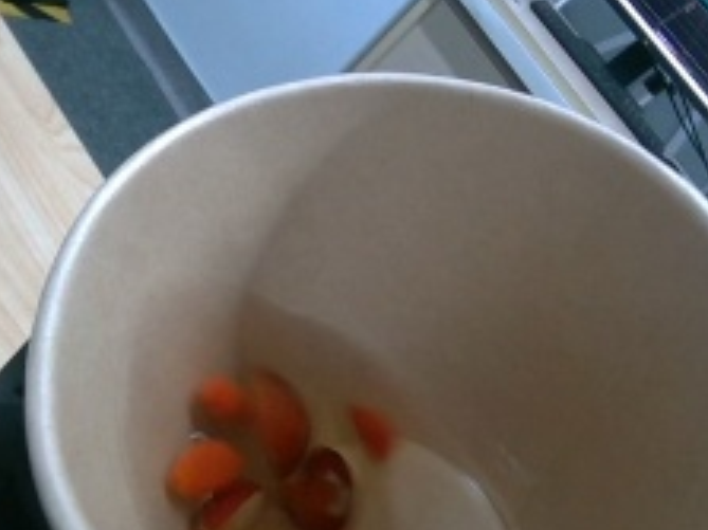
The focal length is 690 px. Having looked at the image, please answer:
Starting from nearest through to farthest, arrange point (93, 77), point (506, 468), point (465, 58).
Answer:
point (506, 468) < point (465, 58) < point (93, 77)

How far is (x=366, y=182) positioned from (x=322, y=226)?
1.1 centimetres

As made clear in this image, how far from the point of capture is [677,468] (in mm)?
84

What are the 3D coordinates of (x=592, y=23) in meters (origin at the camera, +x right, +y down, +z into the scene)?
(0.631, -0.643, 1.873)

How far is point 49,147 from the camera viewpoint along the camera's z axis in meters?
0.460

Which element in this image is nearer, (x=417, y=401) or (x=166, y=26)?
(x=417, y=401)

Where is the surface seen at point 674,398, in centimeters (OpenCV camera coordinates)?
(3.9, 1.6, 8.7)

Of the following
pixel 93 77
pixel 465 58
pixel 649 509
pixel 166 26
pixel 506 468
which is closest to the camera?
pixel 649 509

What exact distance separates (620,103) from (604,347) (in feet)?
5.276

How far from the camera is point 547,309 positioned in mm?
105

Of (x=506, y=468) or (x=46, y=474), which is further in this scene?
(x=506, y=468)

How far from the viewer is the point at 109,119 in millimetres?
1512

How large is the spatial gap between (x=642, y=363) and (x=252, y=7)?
1667 mm

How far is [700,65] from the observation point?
162.4 centimetres

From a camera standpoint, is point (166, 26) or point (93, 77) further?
point (166, 26)

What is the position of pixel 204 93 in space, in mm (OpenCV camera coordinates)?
(-375, -429, 1712)

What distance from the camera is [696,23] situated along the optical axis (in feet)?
5.301

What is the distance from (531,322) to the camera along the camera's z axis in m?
0.109

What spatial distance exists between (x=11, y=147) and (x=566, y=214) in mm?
428

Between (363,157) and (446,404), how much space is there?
0.055 m

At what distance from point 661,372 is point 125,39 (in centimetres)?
186.0

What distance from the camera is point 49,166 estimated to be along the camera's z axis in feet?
1.477

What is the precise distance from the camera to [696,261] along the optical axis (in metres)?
0.084
